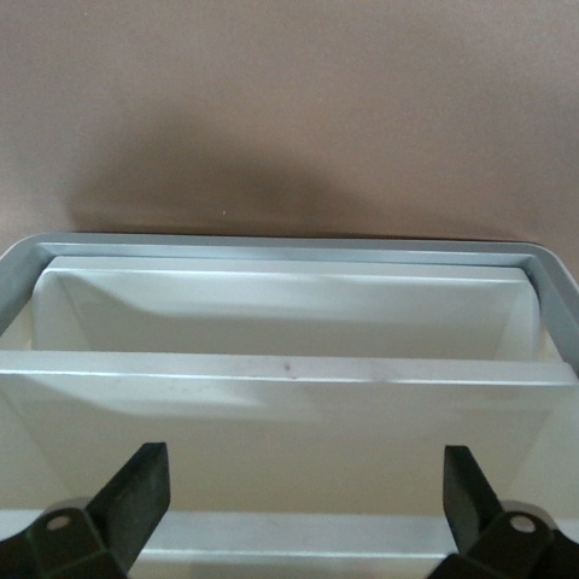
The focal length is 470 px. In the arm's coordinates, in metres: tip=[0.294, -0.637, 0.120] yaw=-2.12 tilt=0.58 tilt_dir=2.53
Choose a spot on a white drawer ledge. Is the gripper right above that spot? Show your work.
White drawer ledge: pixel (272, 368)
Where the gripper would land: (312, 397)
Error right in the image ≈ -0.016 m
Error up in the image ≈ 0.010 m
Image right, in the arm's axes = (cos(yaw), sin(yaw)) = (cos(-2.12), sin(-2.12)) = (-0.522, -0.853)
Image up, in the arm's axes = (-sin(yaw), cos(yaw)) = (0.853, -0.522)
Move = error right × image right + error up × image up = -0.016 × (-0.522, -0.853) + 0.010 × (0.853, -0.522) = (0.017, 0.008) m
Goal = tip + move = (0.294, -0.637) + (0.017, 0.008) = (0.311, -0.629) m
Distance to move = √(0.017² + 0.008²) = 0.019 m
Lined up (within 0.02 m)? 0.019 < 0.02, so yes
